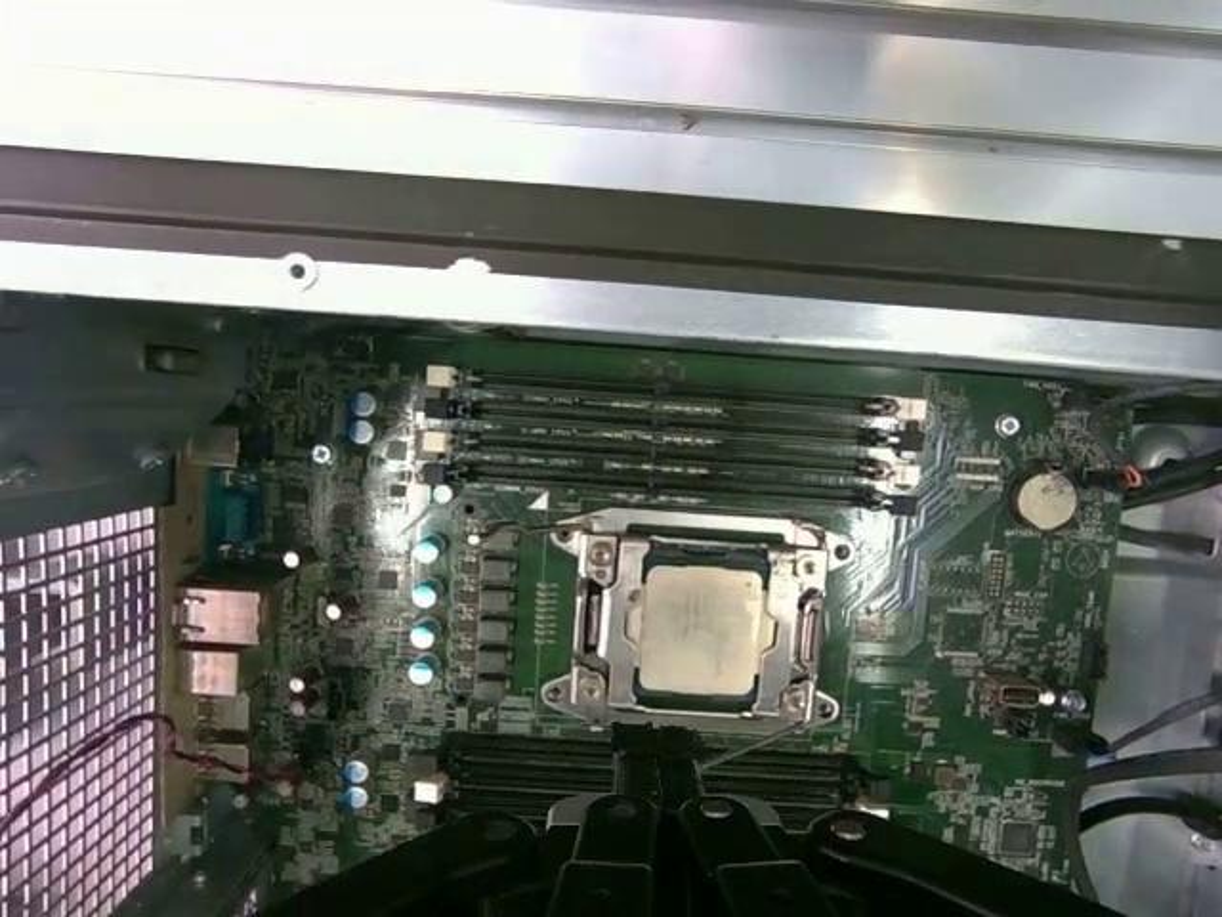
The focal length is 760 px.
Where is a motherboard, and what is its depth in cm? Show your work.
Pixel: (524, 545)
Opposite edges: (229, 598), (1104, 674)
Size in the image = sqrt((1104 - 229)^2 + (674 - 598)^2) = 878 px
Real size ≈ 29.2 cm
Depth = focal length * real size / size in the image = 760 * 29.2 / 878 = 25.3 cm
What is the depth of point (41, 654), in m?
0.175
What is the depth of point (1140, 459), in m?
0.273
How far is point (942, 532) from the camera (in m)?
0.260
